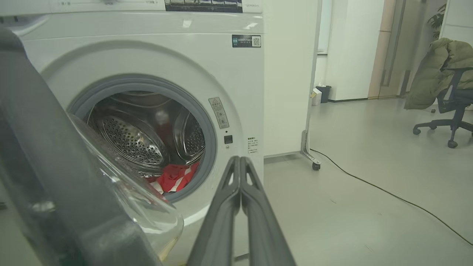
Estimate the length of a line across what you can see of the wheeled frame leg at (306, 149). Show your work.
Physical size ≈ 21.9 cm
Endpoints: (302, 137), (315, 170)
Size in pixels = sqrt((315 - 302)^2 + (170 - 137)^2) = 35 px
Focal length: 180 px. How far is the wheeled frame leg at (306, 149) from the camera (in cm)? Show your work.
Depth = focal length * physical size / size in pixels = 180 * 21.9 / 35 = 112.6 cm
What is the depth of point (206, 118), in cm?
40.5
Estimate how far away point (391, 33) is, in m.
2.66
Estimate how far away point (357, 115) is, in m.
2.25
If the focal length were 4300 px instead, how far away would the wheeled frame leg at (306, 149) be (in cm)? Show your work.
Depth = focal length * physical size / size in pixels = 4300 * 21.9 / 35 = 2690.6 cm
